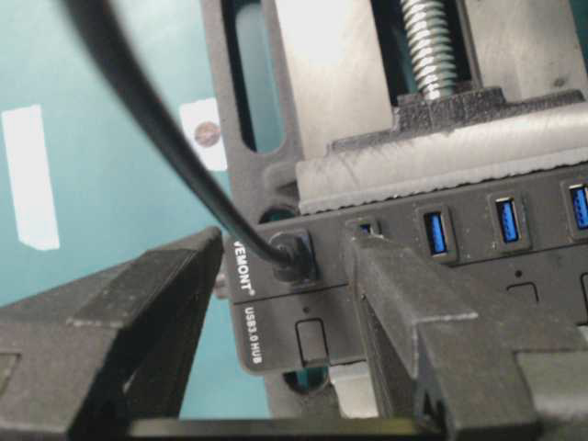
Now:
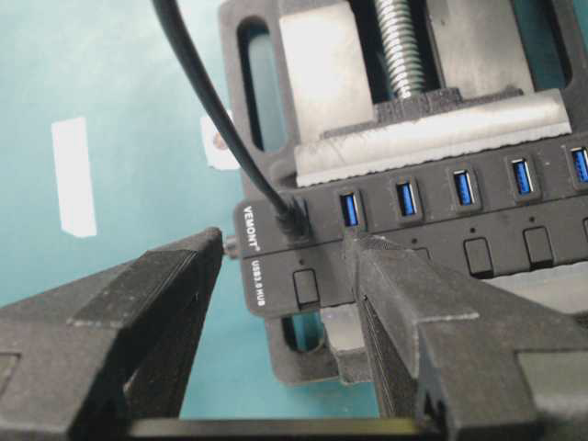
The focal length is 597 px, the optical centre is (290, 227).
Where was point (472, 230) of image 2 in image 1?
[518, 273]
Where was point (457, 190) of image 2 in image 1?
[501, 223]
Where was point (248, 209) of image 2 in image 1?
[239, 242]
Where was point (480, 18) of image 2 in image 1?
out of view
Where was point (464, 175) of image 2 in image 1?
[509, 203]
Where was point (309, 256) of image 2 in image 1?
[315, 303]
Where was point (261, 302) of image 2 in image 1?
[257, 359]
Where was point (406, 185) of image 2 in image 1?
[436, 214]
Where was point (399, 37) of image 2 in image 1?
[426, 18]
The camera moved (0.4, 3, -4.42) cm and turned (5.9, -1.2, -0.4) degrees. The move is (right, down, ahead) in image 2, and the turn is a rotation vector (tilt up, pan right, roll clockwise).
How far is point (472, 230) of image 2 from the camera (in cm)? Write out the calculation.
Match in image 1: (518, 273)
Lens distortion: small
With the camera's turn undone = (518, 273) rotated by (-5.9, 1.2, 0.4) degrees = (535, 338)
Shift in y = 338 - 230 = 108 px
Pixels from centre = 338 - 227 = 111 px
Depth = (focal length × move down - pixels from centre × move ahead) / shift = (597 × 3 - 111 × (-4.42)) / 108 = (1791 - (-490.62)) / 108 = 2281.62 / 108 = 21.1 cm
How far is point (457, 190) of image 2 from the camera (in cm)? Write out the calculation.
Match in image 1: (501, 223)
Lens distortion: small
With the camera's turn undone = (501, 223) rotated by (-5.9, 1.2, 0.4) degrees = (516, 286)
Shift in y = 286 - 190 = 96 px
Pixels from centre = 286 - 227 = 59 px
Depth = (focal length × move down - pixels from centre × move ahead) / shift = (597 × 3 - 59 × (-4.42)) / 96 = (1791 - (-260.78)) / 96 = 2051.78 / 96 = 21.4 cm
